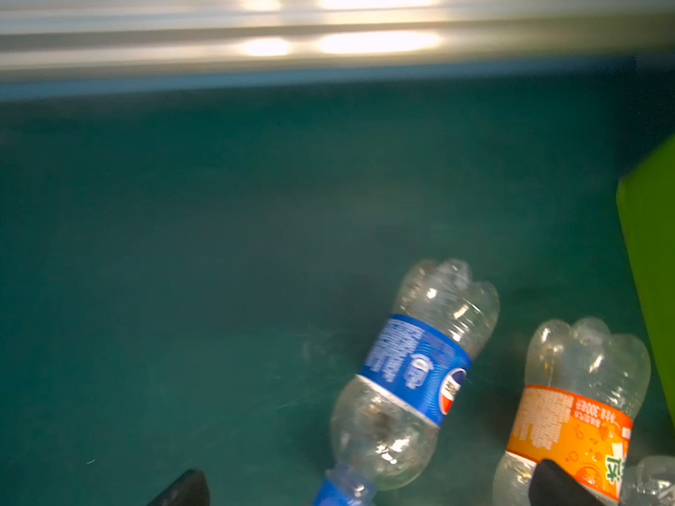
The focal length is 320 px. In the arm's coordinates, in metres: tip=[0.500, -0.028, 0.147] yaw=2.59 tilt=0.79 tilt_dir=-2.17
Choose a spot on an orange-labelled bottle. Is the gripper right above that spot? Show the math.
Orange-labelled bottle: pixel (571, 418)
Where the gripper would land: (352, 447)
Gap right in the picture ≈ 0.123 m
Gap up in the picture ≈ 0.012 m
Picture right, in the arm's axes = (cos(yaw), sin(yaw)) = (cos(2.59), sin(2.59)) = (-0.852, 0.524)
Picture up, in the arm's axes = (-sin(yaw), cos(yaw)) = (-0.524, -0.852)
Move = gap right × picture right + gap up × picture up = 0.123 × (-0.852, 0.524) + 0.012 × (-0.524, -0.852) = (-0.111, 0.054) m
New position = tip + move = (0.500, -0.028) + (-0.111, 0.054) = (0.389, 0.026) m
Distance to move = √((-0.111)² + 0.054²) = 0.123 m
Lined up (within 0.02 m)? 0.123 ≥ 0.02, so no
